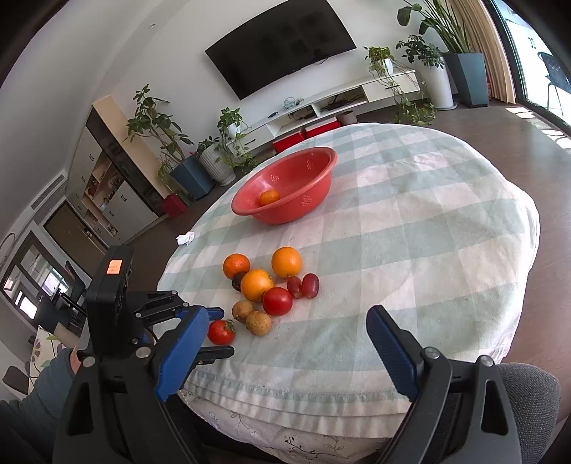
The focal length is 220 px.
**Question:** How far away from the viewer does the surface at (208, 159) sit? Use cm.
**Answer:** The camera is 221.0 cm from the surface at (208, 159).

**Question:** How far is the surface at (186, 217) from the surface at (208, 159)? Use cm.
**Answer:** The distance is about 76.7 cm.

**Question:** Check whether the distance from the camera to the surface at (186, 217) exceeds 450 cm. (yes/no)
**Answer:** No.

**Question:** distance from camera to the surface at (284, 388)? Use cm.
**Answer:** Its depth is about 16.6 cm.

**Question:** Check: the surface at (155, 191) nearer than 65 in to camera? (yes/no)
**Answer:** No.

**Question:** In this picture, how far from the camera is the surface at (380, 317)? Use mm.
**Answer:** I'd estimate 96 mm.

